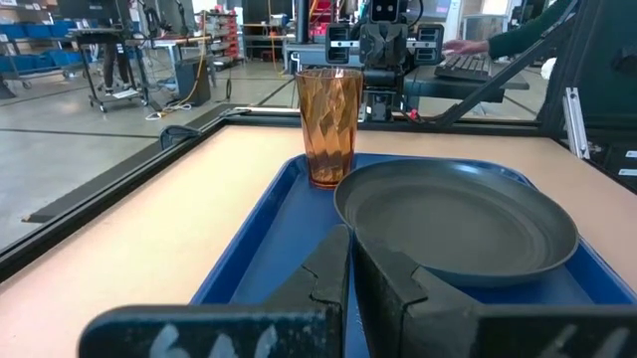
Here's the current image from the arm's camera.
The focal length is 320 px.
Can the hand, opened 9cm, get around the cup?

yes

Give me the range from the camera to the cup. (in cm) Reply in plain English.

Relative to the camera, the cup sits at a depth of 40.6cm.

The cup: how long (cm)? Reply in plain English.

The estimate for the length of the cup is 17.2cm.

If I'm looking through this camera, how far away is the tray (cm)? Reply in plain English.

In this image, the depth of the tray is roughly 41.1cm.

